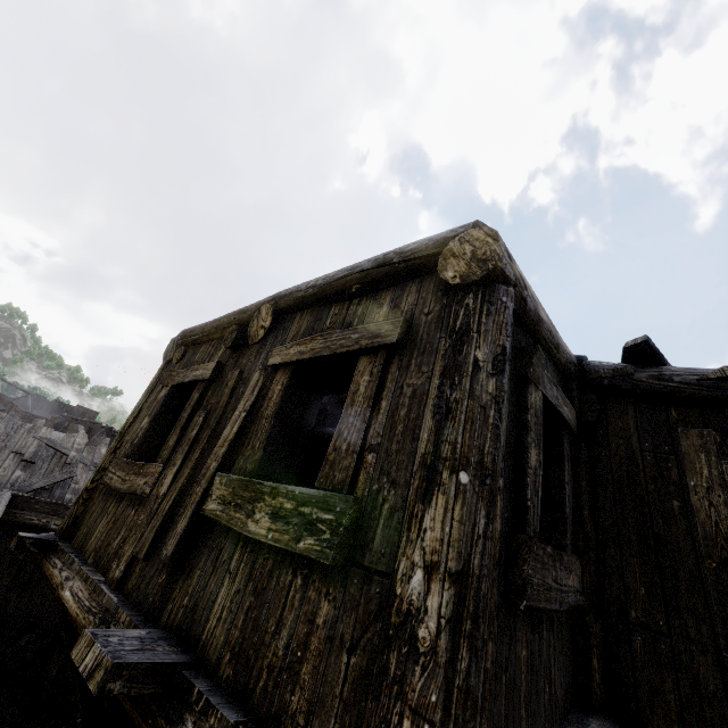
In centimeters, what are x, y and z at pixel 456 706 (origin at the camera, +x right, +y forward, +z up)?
(31, 123, -116)

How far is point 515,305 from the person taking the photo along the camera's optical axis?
2439mm

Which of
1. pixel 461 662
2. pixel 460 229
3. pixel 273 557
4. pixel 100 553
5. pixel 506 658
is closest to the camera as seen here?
pixel 461 662

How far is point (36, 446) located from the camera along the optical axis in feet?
44.2

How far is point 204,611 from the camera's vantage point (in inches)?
83.7

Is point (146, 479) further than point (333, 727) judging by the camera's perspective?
Yes

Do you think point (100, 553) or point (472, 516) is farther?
point (100, 553)

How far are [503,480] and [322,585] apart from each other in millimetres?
1064

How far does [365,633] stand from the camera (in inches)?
58.2

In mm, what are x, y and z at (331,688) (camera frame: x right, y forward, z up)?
(-129, 1447, -1291)

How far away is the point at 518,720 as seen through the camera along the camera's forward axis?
1.64 m

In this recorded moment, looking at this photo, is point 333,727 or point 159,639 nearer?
point 333,727

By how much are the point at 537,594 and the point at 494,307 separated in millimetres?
1515

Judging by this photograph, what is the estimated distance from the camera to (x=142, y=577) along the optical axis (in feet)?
8.73

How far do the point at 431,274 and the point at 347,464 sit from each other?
4.65 feet

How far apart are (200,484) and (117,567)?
40.8 inches

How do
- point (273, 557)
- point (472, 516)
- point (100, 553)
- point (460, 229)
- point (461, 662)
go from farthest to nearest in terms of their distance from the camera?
point (100, 553) > point (460, 229) > point (273, 557) > point (472, 516) > point (461, 662)

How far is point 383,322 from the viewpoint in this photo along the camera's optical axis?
7.93ft

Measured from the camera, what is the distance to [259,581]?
198 centimetres

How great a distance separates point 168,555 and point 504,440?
230 centimetres

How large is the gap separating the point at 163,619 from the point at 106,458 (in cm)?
285

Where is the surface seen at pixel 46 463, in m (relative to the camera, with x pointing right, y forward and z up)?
(-11.47, 13.13, -3.59)

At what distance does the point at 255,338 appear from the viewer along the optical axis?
366cm
